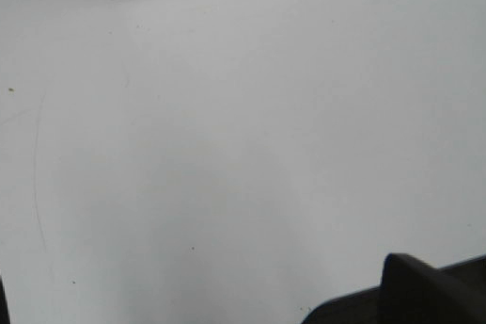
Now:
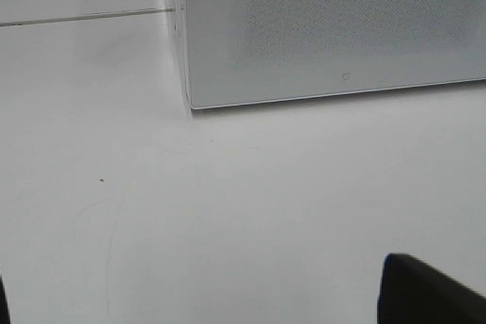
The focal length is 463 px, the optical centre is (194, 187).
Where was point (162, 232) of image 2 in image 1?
[92, 145]
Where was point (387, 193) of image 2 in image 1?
[336, 73]
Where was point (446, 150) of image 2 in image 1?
[398, 14]
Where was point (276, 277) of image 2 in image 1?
[224, 182]
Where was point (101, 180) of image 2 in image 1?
[11, 89]
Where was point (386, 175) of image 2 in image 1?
[335, 51]
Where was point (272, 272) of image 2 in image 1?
[219, 178]
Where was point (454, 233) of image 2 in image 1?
[405, 111]
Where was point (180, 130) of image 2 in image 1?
[98, 15]
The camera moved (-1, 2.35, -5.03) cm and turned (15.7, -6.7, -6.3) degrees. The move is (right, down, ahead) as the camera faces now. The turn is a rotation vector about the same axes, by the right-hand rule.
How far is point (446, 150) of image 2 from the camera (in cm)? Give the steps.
Match in image 1: (398, 14)
Lens distortion: small
Corrected for the turn = (398, 14) rotated by (-15.7, 6.7, 6.3) degrees = (464, 168)
Parallax in x = 464 − 446 = 18 px
Pixels from centre = 464 − 194 = 270 px
Depth = (focal length × move right − pixels from centre × move ahead) / parallax = (463 × (-1) − 270 × (-5.03)) / 18 = (-463 − (-1358.1)) / 18 = 895.1 / 18 = 49.7 cm
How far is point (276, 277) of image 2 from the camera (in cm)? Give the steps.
Match in image 1: (224, 182)
Lens distortion: small
Corrected for the turn = (224, 182) rotated by (-15.7, 6.7, 6.3) degrees = (275, 319)
Parallax in y = 319 − 277 = 42 px
Pixels from centre = 319 − 187 = 132 px
Depth = (focal length × move down − pixels from centre × move ahead) / parallax = (463 × 2.35 − 132 × (-5.03)) / 42 = (1088.05 − (-663.96)) / 42 = 1752.01 / 42 = 41.7 cm
